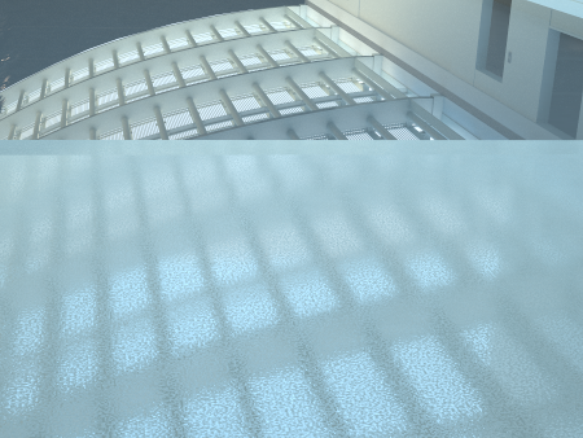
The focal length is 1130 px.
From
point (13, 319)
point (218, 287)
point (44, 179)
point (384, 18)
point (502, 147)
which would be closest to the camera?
point (13, 319)

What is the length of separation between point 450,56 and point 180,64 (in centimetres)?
271

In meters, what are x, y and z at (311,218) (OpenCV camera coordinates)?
(0.10, 0.00, 5.63)

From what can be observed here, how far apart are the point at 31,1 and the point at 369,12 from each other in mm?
4160

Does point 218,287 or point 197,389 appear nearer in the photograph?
point 197,389

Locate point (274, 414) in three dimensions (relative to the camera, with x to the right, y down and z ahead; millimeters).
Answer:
(-55, 617, 3530)

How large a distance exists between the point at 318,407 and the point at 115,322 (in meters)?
0.99

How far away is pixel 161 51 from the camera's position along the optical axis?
35.6 ft

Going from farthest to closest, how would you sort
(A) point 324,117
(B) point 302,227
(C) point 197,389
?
(A) point 324,117 > (B) point 302,227 > (C) point 197,389

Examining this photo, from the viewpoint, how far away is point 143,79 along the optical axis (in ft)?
30.8

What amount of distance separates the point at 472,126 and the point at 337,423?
4921 millimetres

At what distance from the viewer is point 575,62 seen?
11.1 metres

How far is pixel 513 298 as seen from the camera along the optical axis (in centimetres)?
465

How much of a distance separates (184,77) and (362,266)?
4.96 m

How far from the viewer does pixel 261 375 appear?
12.5ft

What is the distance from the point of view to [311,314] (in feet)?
14.4

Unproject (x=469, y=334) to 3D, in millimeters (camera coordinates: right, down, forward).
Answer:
(668, 438, 4246)

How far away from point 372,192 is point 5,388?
295 centimetres

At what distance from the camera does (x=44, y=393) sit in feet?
11.8

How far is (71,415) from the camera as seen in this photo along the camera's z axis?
11.3 feet

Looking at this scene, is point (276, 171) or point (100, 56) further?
point (100, 56)

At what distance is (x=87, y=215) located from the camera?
551 cm

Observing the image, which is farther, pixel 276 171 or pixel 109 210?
pixel 276 171
